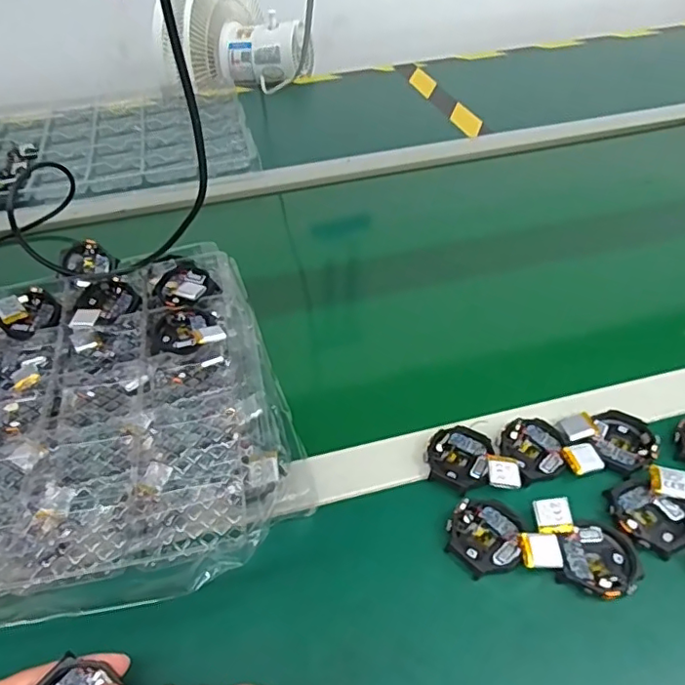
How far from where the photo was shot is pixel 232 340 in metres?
0.446

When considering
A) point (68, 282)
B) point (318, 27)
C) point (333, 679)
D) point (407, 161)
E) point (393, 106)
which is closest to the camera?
point (333, 679)

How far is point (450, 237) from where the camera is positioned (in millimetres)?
902

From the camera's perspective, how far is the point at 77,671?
28.3cm

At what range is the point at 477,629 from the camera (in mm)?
342

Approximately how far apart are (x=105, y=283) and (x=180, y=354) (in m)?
0.114

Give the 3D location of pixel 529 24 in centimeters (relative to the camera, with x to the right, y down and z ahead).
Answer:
(68.5, -117.2, 220.3)

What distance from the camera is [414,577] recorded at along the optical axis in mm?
361

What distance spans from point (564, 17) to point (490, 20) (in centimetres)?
29.6

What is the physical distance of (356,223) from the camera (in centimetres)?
82.4

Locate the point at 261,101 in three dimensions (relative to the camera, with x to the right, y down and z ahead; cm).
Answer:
(-13.9, -40.9, 97.8)

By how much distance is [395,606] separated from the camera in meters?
0.348

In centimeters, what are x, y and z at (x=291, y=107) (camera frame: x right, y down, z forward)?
(-8.8, -39.6, 97.3)

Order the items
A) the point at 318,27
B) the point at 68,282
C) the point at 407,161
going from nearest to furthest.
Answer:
the point at 68,282 < the point at 407,161 < the point at 318,27

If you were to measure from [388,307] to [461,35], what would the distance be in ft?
5.513

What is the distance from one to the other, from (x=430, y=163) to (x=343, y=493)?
57.3cm

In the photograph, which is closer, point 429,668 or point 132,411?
point 429,668

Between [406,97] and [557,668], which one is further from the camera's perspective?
[406,97]

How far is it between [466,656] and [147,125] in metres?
0.800

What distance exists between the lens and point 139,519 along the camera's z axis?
33.4cm

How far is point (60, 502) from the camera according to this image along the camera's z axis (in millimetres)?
357

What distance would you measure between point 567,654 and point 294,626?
163 millimetres
